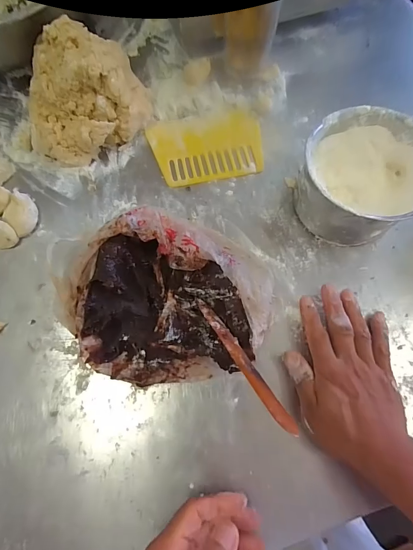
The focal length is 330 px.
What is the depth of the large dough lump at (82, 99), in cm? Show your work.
Opposite edges: (65, 14), (65, 166)
Actual size ≈ 21.9 cm
Size in pixels = 166 - 14 = 152 px
Distance = focal length * actual size / size in pixels = 330 * 21.9 / 152 = 47.5 cm
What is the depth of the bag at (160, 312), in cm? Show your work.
Opposite edges: (57, 292), (272, 292)
Actual size ≈ 25.4 cm
Size in pixels = 272 - 57 = 215 px
Distance = focal length * actual size / size in pixels = 330 * 25.4 / 215 = 39.0 cm
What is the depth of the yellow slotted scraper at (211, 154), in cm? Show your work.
Opposite edges: (154, 156), (262, 139)
Actual size ≈ 16.5 cm
Size in pixels = sqrt((262 - 154)^2 + (156 - 139)^2) = 109 px
Distance = focal length * actual size / size in pixels = 330 * 16.5 / 109 = 50.0 cm
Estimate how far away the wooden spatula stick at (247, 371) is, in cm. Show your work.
Opposite edges: (198, 300), (296, 436)
Actual size ≈ 16.9 cm
Size in pixels = sqrt((296 - 198)^2 + (436 - 300)^2) = 168 px
Distance = focal length * actual size / size in pixels = 330 * 16.9 / 168 = 33.2 cm
